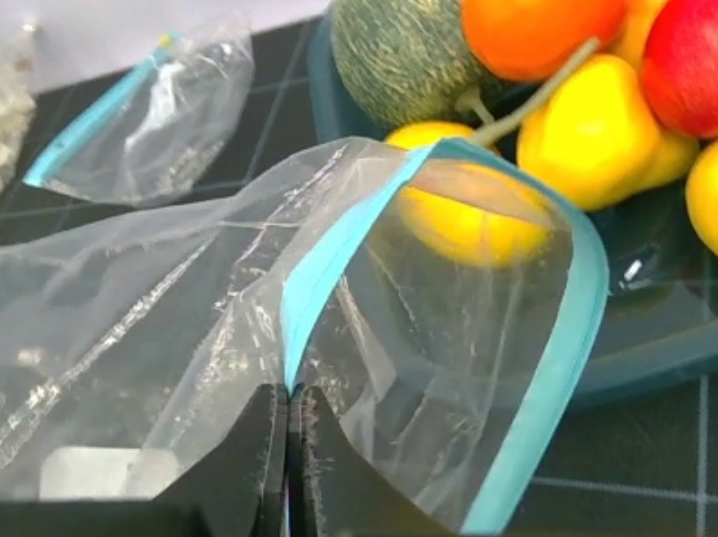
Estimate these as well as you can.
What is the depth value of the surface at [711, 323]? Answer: 26.2 cm.
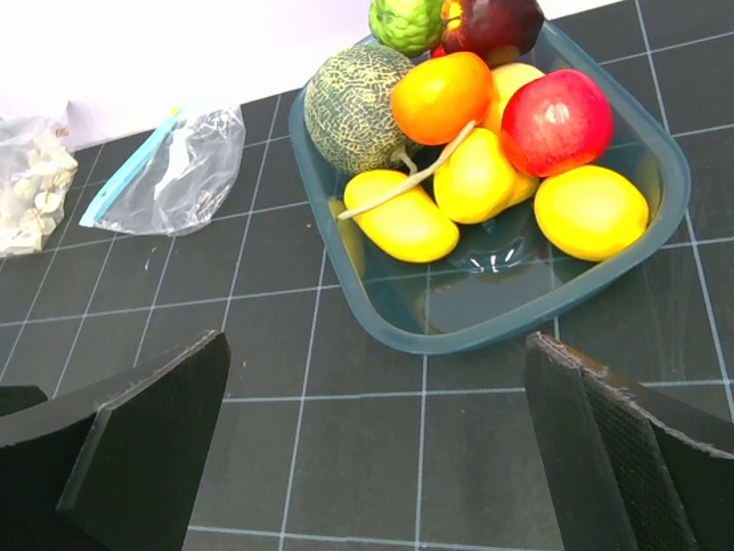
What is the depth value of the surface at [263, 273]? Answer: 53.8 cm.
